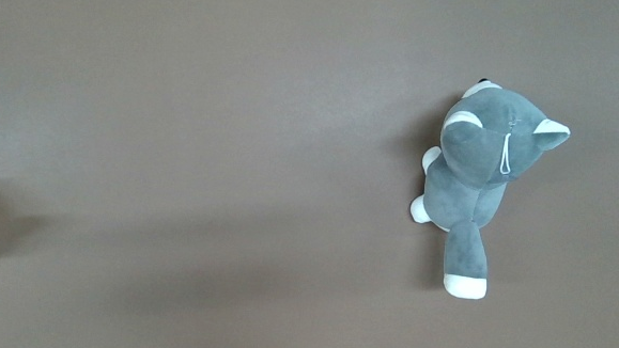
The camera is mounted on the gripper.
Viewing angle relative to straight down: 3°
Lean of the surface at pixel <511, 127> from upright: 87°
